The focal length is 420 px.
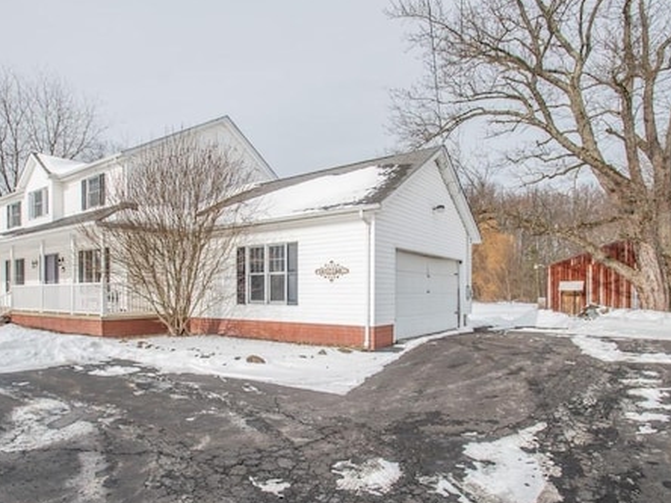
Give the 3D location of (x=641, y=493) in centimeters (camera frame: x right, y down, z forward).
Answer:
(236, 188, 334)

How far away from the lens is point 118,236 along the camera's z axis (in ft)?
36.9

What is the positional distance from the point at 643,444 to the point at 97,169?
1754 cm

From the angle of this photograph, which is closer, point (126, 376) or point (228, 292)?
point (126, 376)

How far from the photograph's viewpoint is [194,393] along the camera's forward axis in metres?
5.95

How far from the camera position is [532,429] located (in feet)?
15.4

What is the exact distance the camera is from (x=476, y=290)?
1478 inches

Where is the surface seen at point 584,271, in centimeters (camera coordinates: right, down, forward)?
(1155, 100, 2062)

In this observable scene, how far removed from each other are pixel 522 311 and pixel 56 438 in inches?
959

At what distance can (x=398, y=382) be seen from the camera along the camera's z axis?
268 inches

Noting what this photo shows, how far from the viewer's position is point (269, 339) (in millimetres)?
11104

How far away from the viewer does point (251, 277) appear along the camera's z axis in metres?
11.7

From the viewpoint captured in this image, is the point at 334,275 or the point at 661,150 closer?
the point at 334,275

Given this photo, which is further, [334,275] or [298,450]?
[334,275]

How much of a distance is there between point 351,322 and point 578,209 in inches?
753

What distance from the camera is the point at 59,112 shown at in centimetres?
2782

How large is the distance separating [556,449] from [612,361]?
4598mm

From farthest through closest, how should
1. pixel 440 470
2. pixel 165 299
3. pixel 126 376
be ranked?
pixel 165 299, pixel 126 376, pixel 440 470

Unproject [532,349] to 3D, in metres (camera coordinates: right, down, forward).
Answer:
(4.17, 2.13, 9.20)

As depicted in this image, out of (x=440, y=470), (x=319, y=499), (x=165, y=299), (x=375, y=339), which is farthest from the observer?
(x=165, y=299)

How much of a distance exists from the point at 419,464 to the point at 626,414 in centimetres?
306

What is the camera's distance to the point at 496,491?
128 inches

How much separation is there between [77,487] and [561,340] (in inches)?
413
